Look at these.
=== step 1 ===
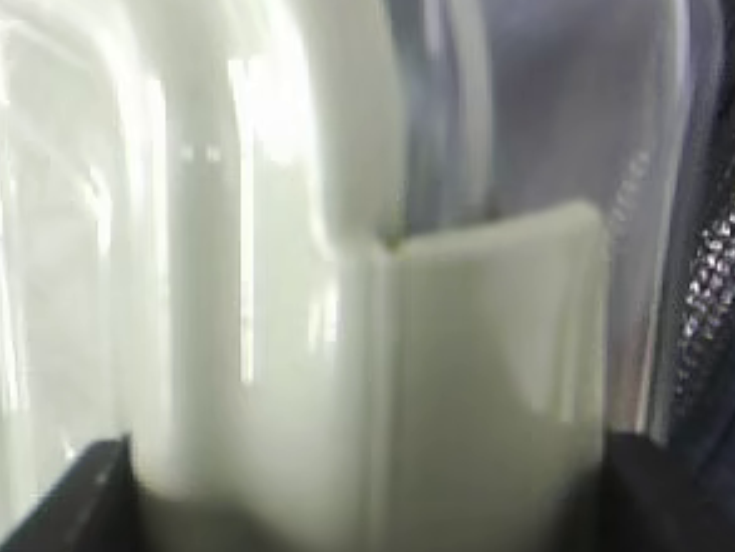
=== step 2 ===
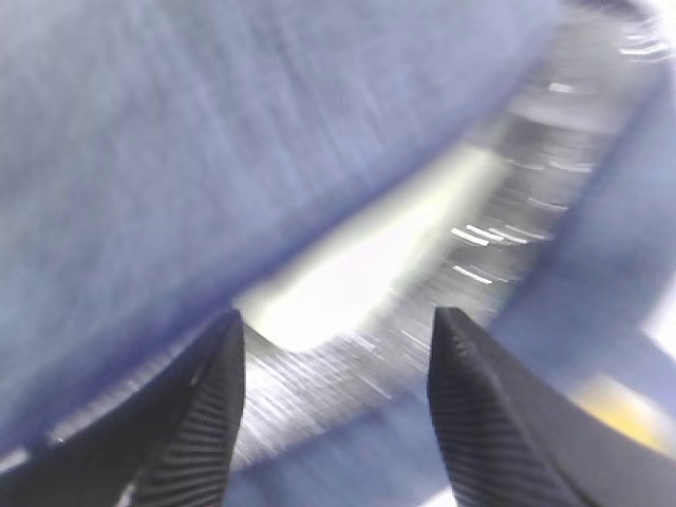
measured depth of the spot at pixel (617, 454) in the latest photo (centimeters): 6.6
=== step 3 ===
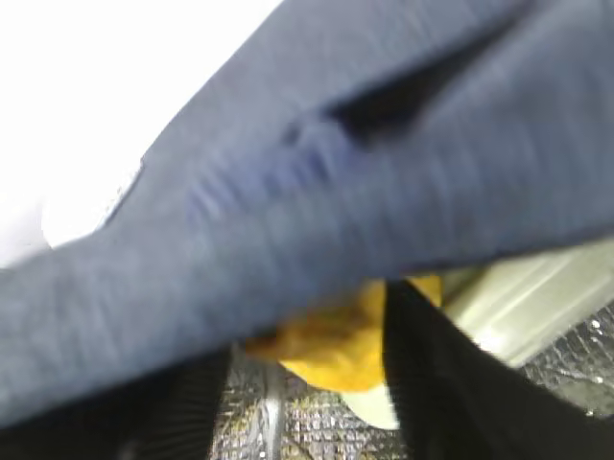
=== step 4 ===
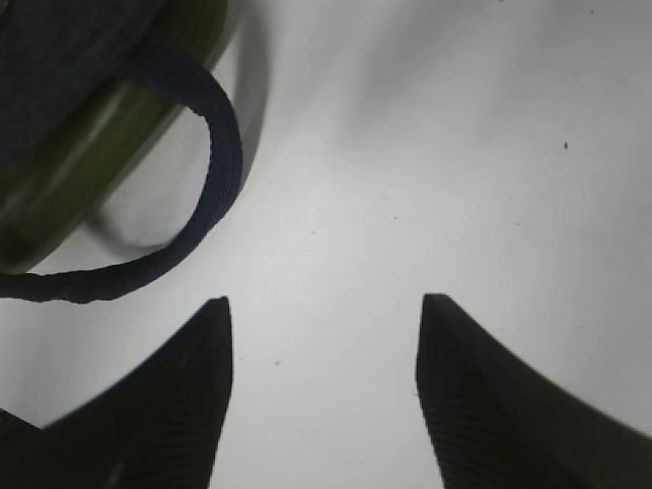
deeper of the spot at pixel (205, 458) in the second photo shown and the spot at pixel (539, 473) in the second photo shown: spot at pixel (205, 458) in the second photo shown
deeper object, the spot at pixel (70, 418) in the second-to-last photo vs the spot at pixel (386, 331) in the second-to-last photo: spot at pixel (386, 331) in the second-to-last photo
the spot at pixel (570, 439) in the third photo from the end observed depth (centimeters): 7.0
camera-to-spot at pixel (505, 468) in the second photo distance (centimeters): 7.5
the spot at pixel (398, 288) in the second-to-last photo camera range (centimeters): 11.0
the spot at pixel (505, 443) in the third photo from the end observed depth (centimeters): 7.5
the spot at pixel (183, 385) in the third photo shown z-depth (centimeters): 8.0
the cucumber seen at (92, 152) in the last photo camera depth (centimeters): 19.3
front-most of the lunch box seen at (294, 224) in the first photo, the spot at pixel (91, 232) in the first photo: lunch box seen at (294, 224) in the first photo
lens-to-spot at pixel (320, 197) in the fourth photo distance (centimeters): 22.6
